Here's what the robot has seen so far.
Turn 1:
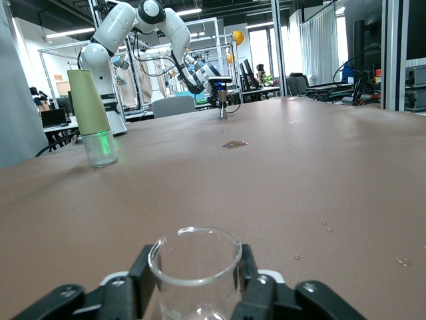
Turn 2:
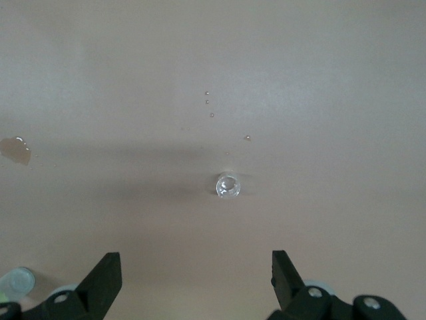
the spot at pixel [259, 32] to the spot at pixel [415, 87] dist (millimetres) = 361
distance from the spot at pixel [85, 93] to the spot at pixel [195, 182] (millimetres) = 322
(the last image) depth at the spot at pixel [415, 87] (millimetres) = 558
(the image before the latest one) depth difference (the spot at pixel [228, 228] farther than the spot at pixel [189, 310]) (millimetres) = 135
